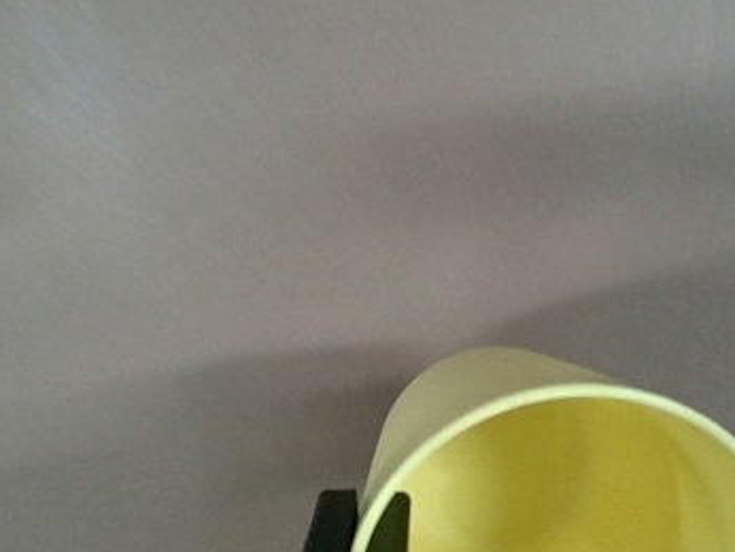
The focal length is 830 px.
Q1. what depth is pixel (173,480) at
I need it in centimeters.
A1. around 24.9 cm

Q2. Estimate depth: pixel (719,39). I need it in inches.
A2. around 9.1 in

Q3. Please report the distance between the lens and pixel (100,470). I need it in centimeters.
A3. around 24.7 cm

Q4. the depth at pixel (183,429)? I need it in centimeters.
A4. around 24.6 cm

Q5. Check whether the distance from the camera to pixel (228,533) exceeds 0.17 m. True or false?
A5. true

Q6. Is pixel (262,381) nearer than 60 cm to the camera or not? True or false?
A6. true

